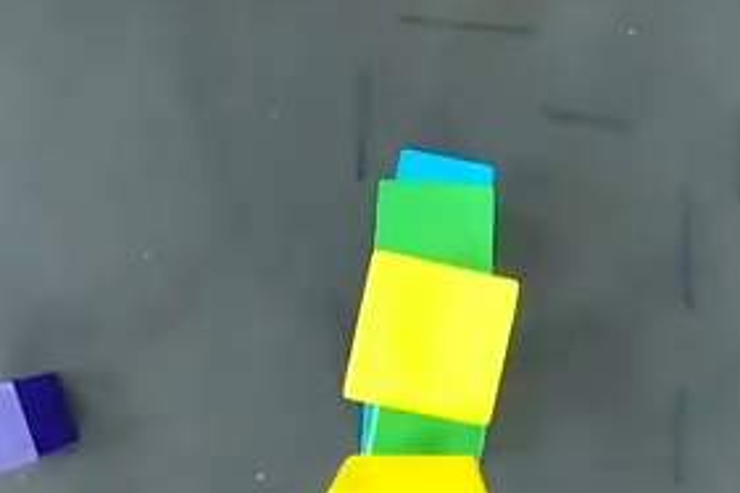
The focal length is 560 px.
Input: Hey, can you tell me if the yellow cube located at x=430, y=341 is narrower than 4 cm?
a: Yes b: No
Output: a
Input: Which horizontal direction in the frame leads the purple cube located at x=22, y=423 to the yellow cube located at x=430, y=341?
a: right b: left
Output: a
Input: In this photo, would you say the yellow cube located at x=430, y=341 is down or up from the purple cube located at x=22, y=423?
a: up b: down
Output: a
